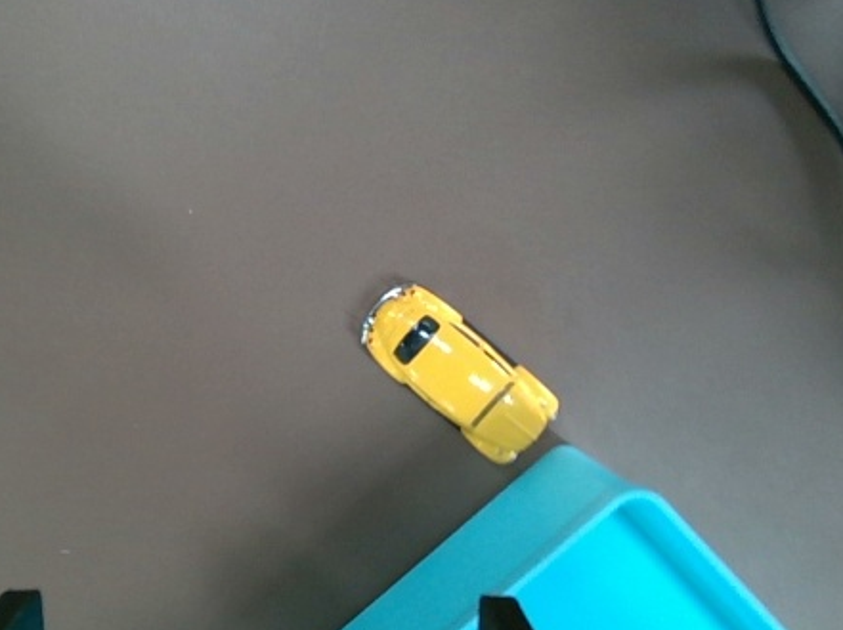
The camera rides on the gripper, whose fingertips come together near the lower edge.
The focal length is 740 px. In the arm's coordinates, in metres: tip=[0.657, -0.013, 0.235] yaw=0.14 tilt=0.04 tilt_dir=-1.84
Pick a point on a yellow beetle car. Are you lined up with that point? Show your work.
Yellow beetle car: at (415, 335)
Going straight down, the gripper lands at: (298, 386)
Offset right in the image ≈ 0.060 m
Offset up in the image ≈ 0.031 m
Image right, in the arm's axes = (cos(yaw), sin(yaw)) = (cos(0.14), sin(0.14)) = (0.990, 0.140)
Image up, in the arm's axes = (-sin(yaw), cos(yaw)) = (-0.140, 0.990)
Move = offset right × image right + offset up × image up = 0.060 × (0.990, 0.140) + 0.031 × (-0.140, 0.990) = (0.055, 0.039) m
New position = tip + move = (0.657, -0.013) + (0.055, 0.039) = (0.712, 0.026) m
Distance to move = √(0.055² + 0.039²) = 0.067 m
Lined up (within 0.02 m)? 0.067 ≥ 0.02, so no
